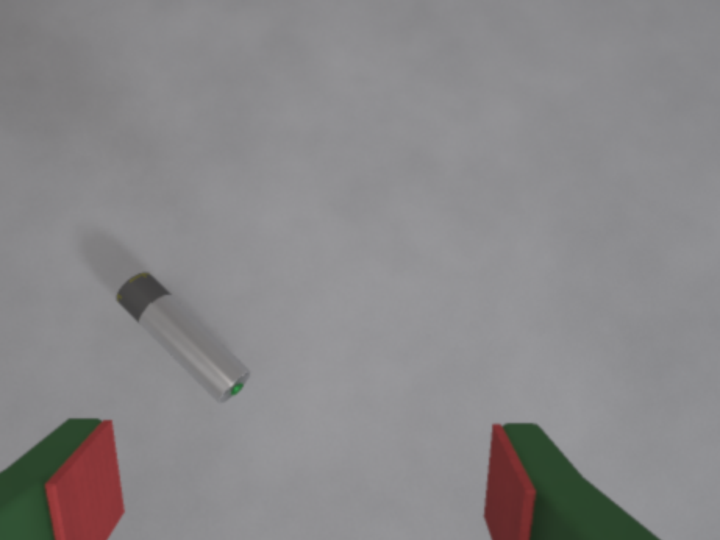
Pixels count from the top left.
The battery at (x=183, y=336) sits 164 millimetres from the camera.
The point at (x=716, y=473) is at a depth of 174 millimetres.
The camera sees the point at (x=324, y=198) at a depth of 200 millimetres.
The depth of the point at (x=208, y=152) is 204 millimetres.
